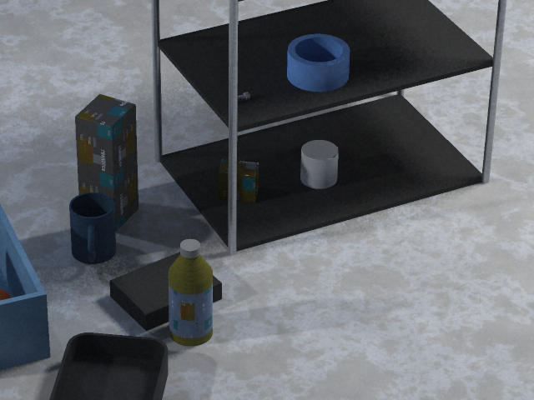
### What's the depth of the mug @ (x=93, y=227) in this frame?
3.05 m

### the depth at point (x=204, y=162)?
3.33 m

### Please estimate how far the box @ (x=108, y=153) lies from point (x=85, y=165).
0.06 m

### Report the depth value at the box @ (x=108, y=153).
3.09 m

### Find the distance between point (x=2, y=246) and the camera.
3.04 m

### In the actual world, the mug @ (x=93, y=227) is how far from point (x=91, y=77)?
0.58 m

### Depth to point (x=462, y=21), please.
3.75 m

### Can you estimate how far point (x=386, y=106) is from point (x=2, y=246)?
0.80 m

